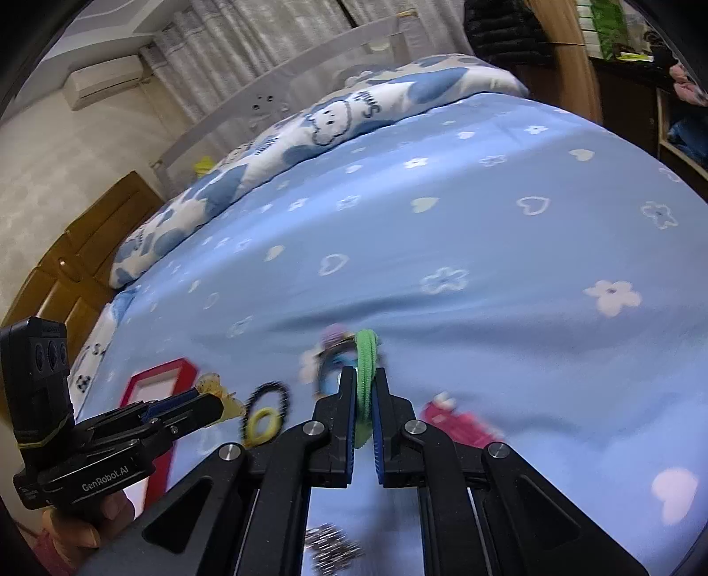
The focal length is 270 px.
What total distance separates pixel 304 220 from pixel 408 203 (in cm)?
19.4

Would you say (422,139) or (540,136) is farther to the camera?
(422,139)

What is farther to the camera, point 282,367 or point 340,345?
point 282,367

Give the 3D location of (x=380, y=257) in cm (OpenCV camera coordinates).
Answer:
(2.3, -5.1, 29.6)

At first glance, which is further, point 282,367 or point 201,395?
point 282,367

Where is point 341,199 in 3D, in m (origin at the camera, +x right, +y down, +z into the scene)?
(-0.032, -0.182, 0.449)

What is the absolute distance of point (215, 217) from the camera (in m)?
0.87

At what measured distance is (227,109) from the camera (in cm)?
112.2

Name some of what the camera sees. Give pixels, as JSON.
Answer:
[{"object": "green hair tie", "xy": [367, 367]}, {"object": "yellow hair tie", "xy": [263, 420]}]

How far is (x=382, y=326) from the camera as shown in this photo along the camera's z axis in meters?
0.23

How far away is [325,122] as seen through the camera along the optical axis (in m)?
0.74

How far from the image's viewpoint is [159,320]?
0.52 m

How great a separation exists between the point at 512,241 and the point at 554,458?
0.19 meters

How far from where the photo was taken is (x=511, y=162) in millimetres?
304

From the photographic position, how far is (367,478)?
150 mm

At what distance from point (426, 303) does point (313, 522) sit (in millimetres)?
190

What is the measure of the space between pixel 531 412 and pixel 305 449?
13.1cm

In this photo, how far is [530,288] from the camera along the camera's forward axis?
17.9cm
